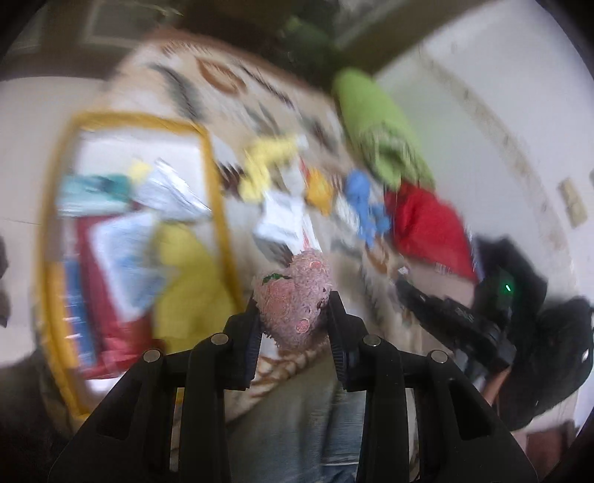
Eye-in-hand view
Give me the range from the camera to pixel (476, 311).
21.0 cm

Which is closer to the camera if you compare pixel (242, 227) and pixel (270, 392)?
Pixel (270, 392)

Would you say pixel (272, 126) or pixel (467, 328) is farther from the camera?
Pixel (272, 126)

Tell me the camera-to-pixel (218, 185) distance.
24.8 cm

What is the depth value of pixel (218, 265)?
22.0 cm

